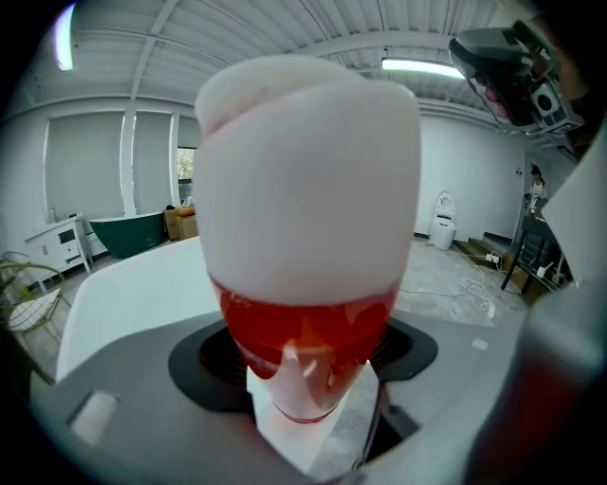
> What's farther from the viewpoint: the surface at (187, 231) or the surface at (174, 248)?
the surface at (187, 231)
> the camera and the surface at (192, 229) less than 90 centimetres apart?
no
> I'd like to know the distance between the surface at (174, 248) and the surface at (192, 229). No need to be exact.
164 centimetres
